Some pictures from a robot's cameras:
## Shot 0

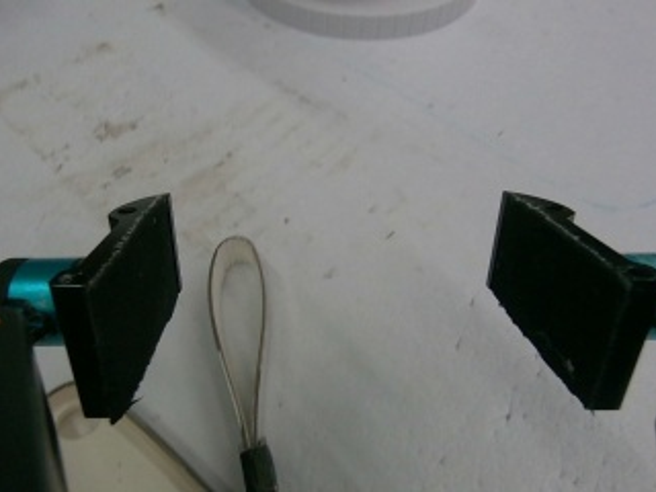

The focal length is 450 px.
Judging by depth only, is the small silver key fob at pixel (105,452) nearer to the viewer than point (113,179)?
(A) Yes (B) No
A
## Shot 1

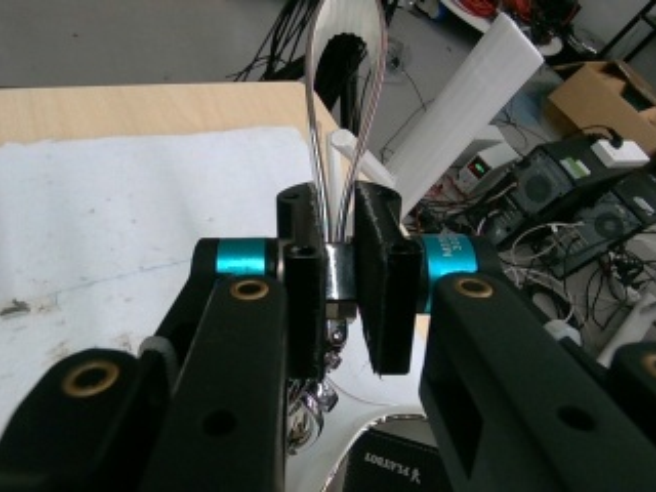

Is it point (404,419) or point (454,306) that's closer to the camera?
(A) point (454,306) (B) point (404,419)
A
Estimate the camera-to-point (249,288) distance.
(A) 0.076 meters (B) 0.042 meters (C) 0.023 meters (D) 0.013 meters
A
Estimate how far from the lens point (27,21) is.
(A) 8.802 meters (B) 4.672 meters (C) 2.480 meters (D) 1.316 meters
D
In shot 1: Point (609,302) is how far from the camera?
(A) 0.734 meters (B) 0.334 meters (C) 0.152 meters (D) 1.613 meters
D
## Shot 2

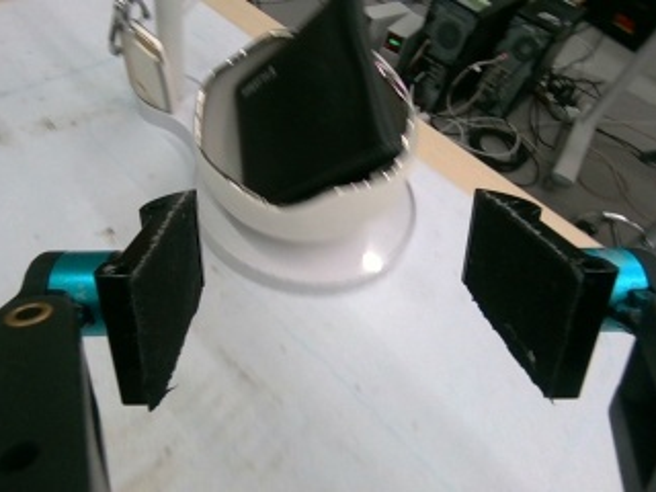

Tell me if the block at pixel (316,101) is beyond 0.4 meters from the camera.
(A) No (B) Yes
A
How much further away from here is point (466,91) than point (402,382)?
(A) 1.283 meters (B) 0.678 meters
A
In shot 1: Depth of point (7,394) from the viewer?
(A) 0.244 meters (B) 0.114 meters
A
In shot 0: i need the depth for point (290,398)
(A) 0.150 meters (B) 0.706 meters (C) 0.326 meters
A
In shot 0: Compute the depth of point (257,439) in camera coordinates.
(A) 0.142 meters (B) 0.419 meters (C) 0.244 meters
A
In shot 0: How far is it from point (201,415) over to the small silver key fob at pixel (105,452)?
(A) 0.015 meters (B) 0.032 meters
B
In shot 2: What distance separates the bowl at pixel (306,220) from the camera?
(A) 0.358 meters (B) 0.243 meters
B
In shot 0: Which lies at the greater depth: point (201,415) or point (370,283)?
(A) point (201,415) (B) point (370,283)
B
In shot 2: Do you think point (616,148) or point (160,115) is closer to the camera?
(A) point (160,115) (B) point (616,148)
A
